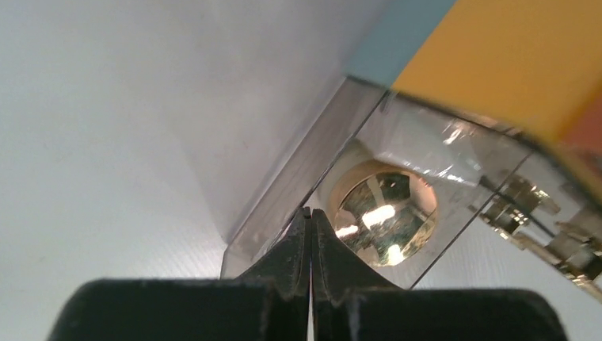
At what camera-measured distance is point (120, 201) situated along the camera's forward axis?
7.93 inches

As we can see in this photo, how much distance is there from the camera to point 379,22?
7.36 inches

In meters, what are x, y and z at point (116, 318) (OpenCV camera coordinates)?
(-0.017, 0.014, 0.032)

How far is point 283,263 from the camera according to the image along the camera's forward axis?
86mm

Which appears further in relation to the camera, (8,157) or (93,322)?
(8,157)

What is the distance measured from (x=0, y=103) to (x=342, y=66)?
177 millimetres

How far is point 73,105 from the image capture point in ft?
0.59

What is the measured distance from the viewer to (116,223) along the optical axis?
0.674ft

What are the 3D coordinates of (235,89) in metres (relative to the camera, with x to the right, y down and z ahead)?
(-0.036, -0.044, 0.189)

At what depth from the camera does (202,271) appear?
0.732 feet

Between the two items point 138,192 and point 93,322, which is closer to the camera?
point 93,322

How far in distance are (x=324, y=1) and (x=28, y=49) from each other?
0.487 ft

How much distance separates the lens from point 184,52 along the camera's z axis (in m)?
0.18

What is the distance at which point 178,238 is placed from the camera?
0.701 ft

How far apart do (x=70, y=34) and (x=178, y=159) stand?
78mm

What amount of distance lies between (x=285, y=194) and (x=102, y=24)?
127mm

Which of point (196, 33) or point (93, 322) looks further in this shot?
point (196, 33)

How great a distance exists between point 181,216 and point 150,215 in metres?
0.02

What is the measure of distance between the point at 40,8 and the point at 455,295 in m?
0.21

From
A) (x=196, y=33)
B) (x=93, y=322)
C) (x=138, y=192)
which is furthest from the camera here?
(x=138, y=192)

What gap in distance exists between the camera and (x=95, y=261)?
0.693 feet

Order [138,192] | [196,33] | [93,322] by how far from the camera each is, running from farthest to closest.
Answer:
[138,192], [196,33], [93,322]

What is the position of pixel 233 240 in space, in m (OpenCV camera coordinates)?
(-0.043, 0.045, 0.219)
